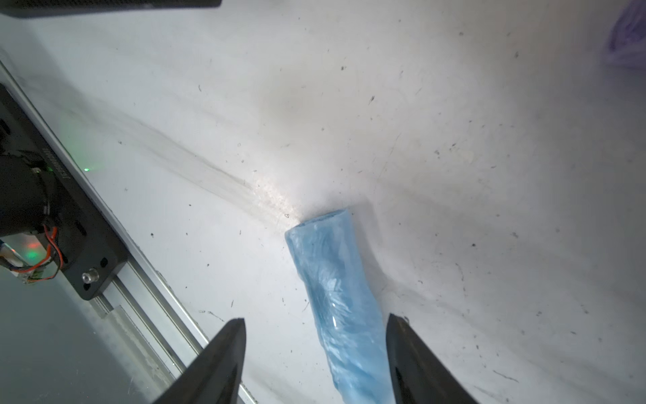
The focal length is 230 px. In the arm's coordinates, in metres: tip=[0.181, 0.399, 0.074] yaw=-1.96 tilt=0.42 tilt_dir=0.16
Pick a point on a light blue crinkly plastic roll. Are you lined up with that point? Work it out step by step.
Light blue crinkly plastic roll: at (321, 241)
Going straight down, the gripper lands at: (327, 300)
Error right in the picture ~ -0.003 m
Error up in the picture ~ 0.029 m
Picture right, in the arm's axes = (cos(yaw), sin(yaw)) = (cos(-1.96), sin(-1.96)) = (-0.379, -0.925)
Picture up, in the arm's axes = (-sin(yaw), cos(yaw)) = (0.925, -0.379)
Move = error right * picture right + error up * picture up = -0.003 * (-0.379, -0.925) + 0.029 * (0.925, -0.379) = (0.028, -0.008) m
Target = tip + move = (0.181, 0.399) + (0.028, -0.008) = (0.209, 0.391) m
Distance to move = sqrt(0.028**2 + (-0.008)**2) = 0.029 m
Lined up (within 0.02 m)? 0.029 >= 0.02, so no
